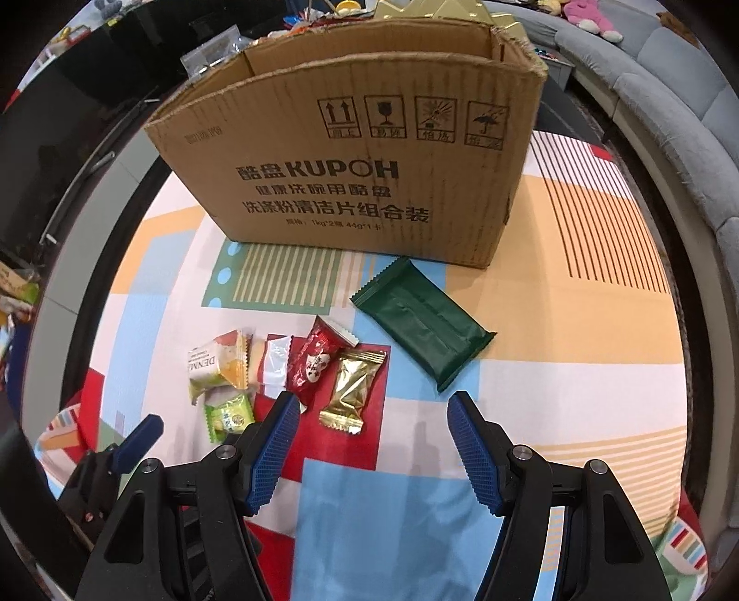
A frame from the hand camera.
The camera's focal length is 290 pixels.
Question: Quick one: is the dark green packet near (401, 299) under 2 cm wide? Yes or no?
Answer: no

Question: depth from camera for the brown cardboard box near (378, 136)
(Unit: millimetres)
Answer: 112 mm

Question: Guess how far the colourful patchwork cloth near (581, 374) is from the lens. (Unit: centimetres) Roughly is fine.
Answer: 16 cm

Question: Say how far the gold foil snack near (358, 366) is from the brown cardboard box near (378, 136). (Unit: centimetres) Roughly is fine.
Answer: 14 cm

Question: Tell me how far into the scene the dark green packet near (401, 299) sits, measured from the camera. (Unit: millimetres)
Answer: 195 mm

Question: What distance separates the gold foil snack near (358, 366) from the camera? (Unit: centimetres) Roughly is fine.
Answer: 18 cm

